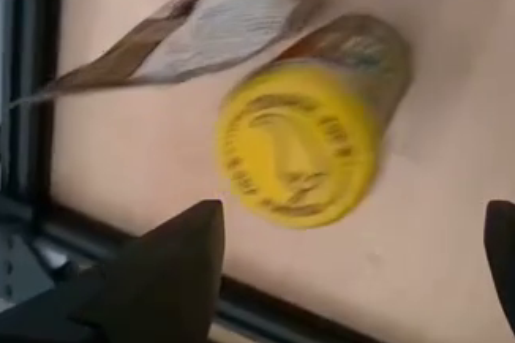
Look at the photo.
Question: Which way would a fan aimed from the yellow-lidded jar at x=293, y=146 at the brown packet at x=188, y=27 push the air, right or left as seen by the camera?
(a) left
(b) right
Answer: (a) left

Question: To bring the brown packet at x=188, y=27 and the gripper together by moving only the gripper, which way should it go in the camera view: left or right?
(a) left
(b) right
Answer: (a) left

